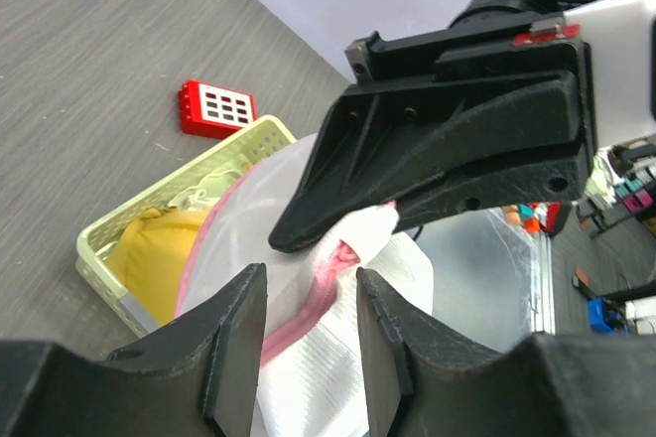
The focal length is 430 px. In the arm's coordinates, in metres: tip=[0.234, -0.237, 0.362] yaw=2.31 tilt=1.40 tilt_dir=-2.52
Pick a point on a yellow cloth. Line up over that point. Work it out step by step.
Yellow cloth: pixel (148, 258)
Where the gripper would land: (289, 281)
Error right in the picture ≈ 0.007 m (measured parallel to the ground, though from here the point appears left of the landing spot)
Error up in the picture ≈ 0.116 m
Picture right, in the arm's axes = (cos(yaw), sin(yaw)) = (cos(2.31), sin(2.31)) = (-0.674, 0.739)
Picture up, in the arm's axes = (-sin(yaw), cos(yaw)) = (-0.739, -0.674)
Move = error right * picture right + error up * picture up = 0.007 * (-0.674, 0.739) + 0.116 * (-0.739, -0.674) = (-0.090, -0.073) m
New position = tip + move = (0.234, -0.237) + (-0.090, -0.073) = (0.144, -0.310) m
Distance to move = sqrt((-0.090)^2 + (-0.073)^2) = 0.116 m
Already lined up (within 0.02 m)? 0.116 >= 0.02, so no
